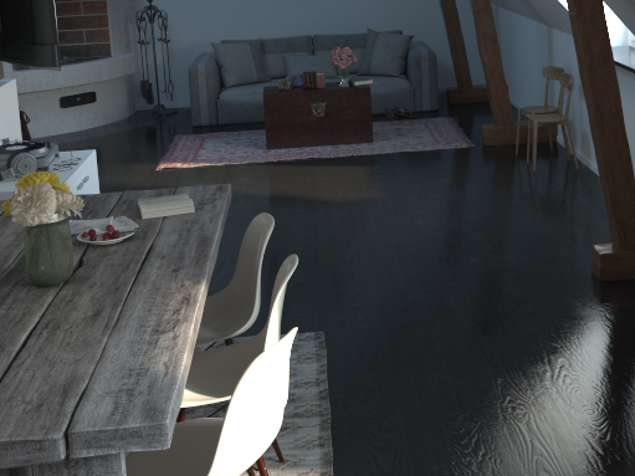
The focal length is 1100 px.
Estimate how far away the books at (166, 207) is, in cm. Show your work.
Endpoints: (139, 209), (193, 202)
Real size ~ 22.1 cm
Size in pixels = sqrt((193 - 139)**2 + (209 - 202)**2) = 54 px
Distance from the camera = focal length * real size / size in pixels = 1100 * 22.1 / 54 = 450.2 cm
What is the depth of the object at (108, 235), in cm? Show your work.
Endpoints: (76, 240), (134, 232)
Real size ~ 21.3 cm
Size in pixels = sqrt((134 - 76)**2 + (240 - 232)**2) = 59 px
Distance from the camera = focal length * real size / size in pixels = 1100 * 21.3 / 59 = 397.1 cm
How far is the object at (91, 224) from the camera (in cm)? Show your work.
Endpoints: (70, 226), (112, 222)
Real size ~ 16.1 cm
Size in pixels = sqrt((112 - 70)**2 + (226 - 222)**2) = 42 px
Distance from the camera = focal length * real size / size in pixels = 1100 * 16.1 / 42 = 421.7 cm
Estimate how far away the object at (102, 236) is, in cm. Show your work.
Endpoints: (79, 237), (119, 230)
Real size ~ 14.8 cm
Size in pixels = sqrt((119 - 79)**2 + (237 - 230)**2) = 41 px
Distance from the camera = focal length * real size / size in pixels = 1100 * 14.8 / 41 = 397.1 cm
